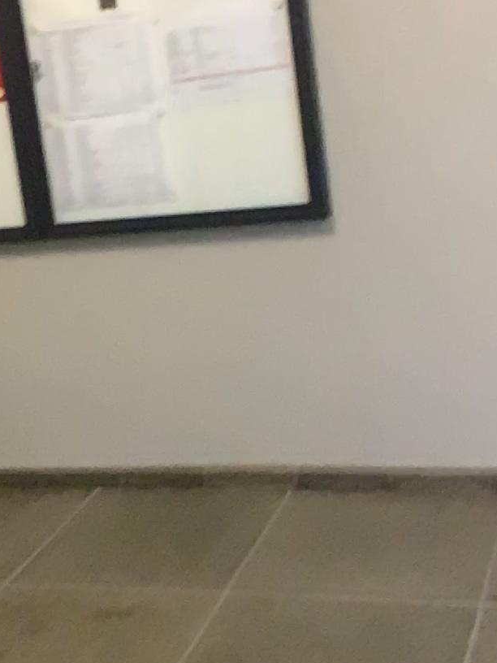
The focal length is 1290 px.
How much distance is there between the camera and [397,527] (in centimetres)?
378

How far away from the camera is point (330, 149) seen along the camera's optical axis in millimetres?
3840

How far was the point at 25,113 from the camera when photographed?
4069 millimetres

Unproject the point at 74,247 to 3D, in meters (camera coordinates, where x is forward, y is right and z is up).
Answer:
(4.17, -0.57, 0.27)

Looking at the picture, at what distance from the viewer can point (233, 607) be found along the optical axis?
3.44m

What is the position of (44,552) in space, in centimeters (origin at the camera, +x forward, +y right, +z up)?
(390, -61, -66)

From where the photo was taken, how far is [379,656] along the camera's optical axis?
10.3 feet

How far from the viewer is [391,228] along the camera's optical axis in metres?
3.86

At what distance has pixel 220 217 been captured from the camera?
3999 millimetres

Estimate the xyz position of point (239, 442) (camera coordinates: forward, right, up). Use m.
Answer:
(4.20, -0.03, -0.36)

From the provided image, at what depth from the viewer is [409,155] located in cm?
378

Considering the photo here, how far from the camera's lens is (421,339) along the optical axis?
3921 millimetres
